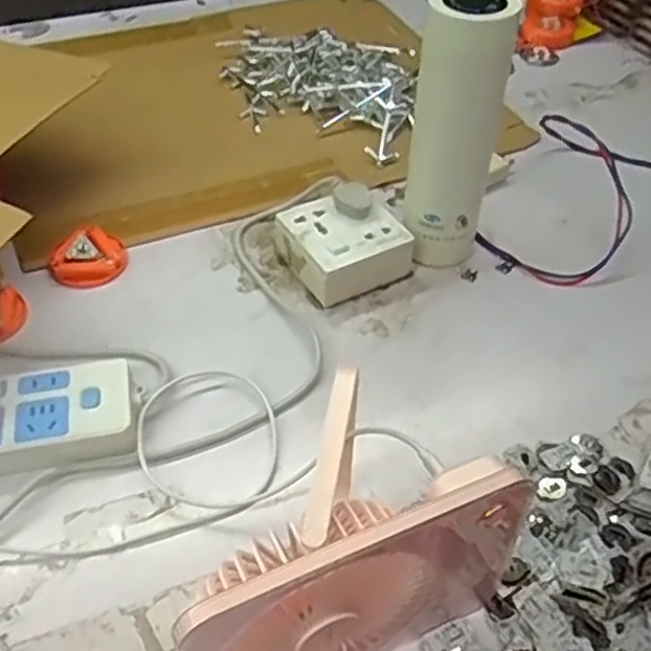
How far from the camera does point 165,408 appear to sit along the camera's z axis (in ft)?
1.739

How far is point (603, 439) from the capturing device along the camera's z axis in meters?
0.516

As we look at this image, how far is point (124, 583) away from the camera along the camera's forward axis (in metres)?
0.433

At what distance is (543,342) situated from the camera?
586 millimetres

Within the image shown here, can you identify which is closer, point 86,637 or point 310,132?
point 86,637

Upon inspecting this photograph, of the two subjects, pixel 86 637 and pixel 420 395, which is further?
pixel 420 395

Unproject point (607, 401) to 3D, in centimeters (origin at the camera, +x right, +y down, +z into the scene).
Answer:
(21.0, 5.7, 54.7)

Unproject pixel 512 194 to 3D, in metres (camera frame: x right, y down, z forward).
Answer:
(0.183, -0.128, 0.725)

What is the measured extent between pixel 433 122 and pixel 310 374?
21.4cm

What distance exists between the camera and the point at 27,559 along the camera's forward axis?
0.445m

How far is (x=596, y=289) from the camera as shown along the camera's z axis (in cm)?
61.8

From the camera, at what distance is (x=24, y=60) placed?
0.684 m

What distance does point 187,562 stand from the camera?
0.443m

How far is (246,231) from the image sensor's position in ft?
2.204

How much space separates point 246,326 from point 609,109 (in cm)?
53.4

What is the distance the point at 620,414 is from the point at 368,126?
40.9cm

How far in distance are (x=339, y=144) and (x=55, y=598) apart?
1.707 ft

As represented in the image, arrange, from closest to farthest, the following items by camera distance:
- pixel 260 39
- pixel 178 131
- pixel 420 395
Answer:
1. pixel 420 395
2. pixel 178 131
3. pixel 260 39

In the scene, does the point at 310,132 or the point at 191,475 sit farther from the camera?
the point at 310,132

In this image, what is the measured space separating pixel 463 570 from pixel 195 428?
8.21 inches

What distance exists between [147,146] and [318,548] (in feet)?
1.898

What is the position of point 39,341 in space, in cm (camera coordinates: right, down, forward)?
(-22.4, 1.3, 57.4)

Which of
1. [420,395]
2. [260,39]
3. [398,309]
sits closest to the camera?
[420,395]
